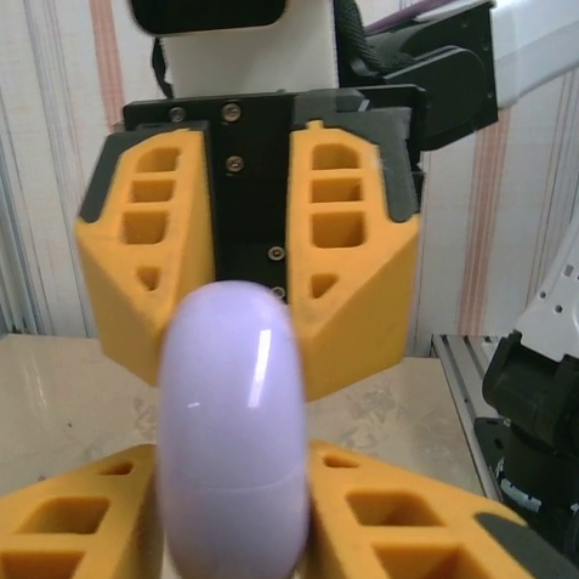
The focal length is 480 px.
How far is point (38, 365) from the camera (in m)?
0.726
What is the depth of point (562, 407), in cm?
34.7
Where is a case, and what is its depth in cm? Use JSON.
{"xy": [237, 425], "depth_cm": 5.9}
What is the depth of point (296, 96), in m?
0.130
